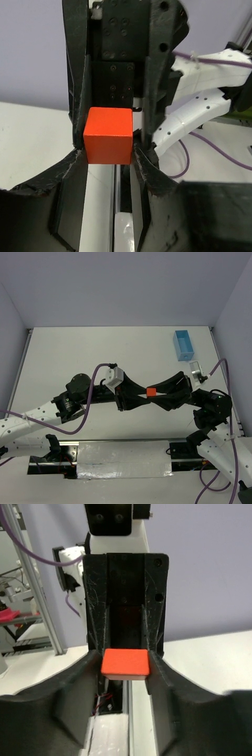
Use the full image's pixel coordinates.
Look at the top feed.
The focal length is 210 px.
Between point <145, 185> and the cube located at <108, 136>, the greater distance from the camera belongs to the cube located at <108, 136>.
Going straight from the cube located at <108, 136> to point <94, 194> covers 0.411 m.
Between point <59, 165> and point <167, 50>, the distance is 0.117 m.
